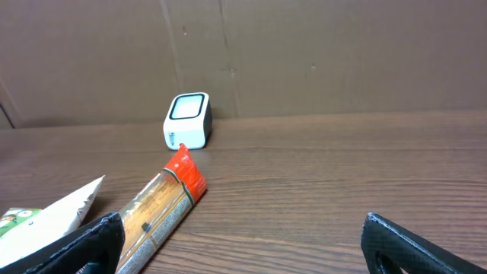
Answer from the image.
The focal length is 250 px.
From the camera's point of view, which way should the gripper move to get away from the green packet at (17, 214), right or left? right
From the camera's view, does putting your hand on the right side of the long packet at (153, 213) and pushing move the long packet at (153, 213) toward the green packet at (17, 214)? yes
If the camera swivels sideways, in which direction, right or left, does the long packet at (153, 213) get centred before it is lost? left
